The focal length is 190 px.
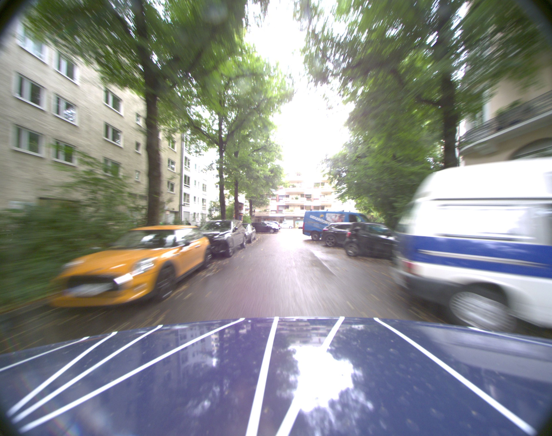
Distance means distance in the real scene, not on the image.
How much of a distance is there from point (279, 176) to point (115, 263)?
2344 centimetres

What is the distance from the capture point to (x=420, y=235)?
9.25ft

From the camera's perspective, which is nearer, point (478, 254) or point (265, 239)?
point (478, 254)

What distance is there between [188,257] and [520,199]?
603 cm

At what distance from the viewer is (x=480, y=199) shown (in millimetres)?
2648

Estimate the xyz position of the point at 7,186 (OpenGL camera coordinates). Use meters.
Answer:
(-13.69, 1.73, -9.86)

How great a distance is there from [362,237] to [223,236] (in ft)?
19.0

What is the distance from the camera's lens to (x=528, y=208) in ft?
7.89

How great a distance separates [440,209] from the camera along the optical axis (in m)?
2.83

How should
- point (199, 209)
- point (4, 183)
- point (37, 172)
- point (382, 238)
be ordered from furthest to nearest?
point (199, 209), point (37, 172), point (4, 183), point (382, 238)

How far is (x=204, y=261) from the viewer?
237 inches

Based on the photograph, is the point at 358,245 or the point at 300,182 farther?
the point at 300,182

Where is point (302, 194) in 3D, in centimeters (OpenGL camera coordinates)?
(682, 677, -5177)

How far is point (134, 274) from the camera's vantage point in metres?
3.38

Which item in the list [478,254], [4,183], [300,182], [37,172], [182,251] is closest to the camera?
[478,254]

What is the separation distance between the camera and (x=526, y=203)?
244cm

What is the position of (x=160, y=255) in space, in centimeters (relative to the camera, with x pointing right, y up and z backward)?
(-251, -76, -417)

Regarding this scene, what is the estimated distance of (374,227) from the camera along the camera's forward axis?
317 inches

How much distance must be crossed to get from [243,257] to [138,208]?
873 cm

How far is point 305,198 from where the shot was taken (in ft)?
149

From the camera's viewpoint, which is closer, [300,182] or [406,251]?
[406,251]

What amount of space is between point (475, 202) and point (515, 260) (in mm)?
809

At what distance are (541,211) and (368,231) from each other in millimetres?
5788
